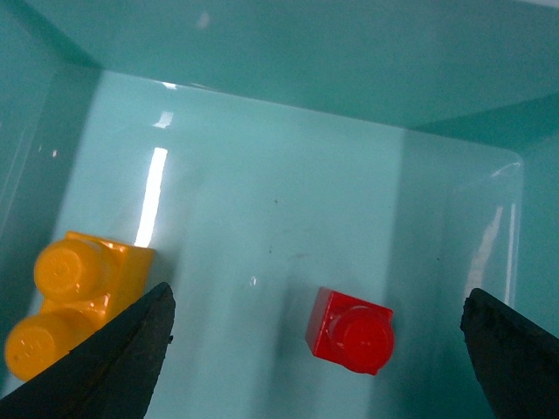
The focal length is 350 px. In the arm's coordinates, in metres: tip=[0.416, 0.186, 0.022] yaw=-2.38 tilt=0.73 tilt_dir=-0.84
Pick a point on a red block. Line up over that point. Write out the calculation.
Red block: pixel (352, 331)
Going straight down, the gripper lands at: (296, 294)
Gap right in the image: about 0.020 m
Gap up in the image: about -0.014 m
Image right, in the arm's axes = (cos(yaw), sin(yaw)) = (cos(-2.38), sin(-2.38)) = (-0.724, -0.690)
Image up, in the arm's axes = (-sin(yaw), cos(yaw)) = (0.690, -0.724)
Move = gap right * image right + gap up * image up = 0.020 * (-0.724, -0.690) + (-0.014) * (0.690, -0.724) = (-0.024, -0.004) m
Target = tip + move = (0.416, 0.186) + (-0.024, -0.004) = (0.392, 0.182) m
Length of the move = sqrt((-0.024)^2 + (-0.004)^2) = 0.024 m
Already lined up (within 0.02 m)? 0.024 >= 0.02, so no
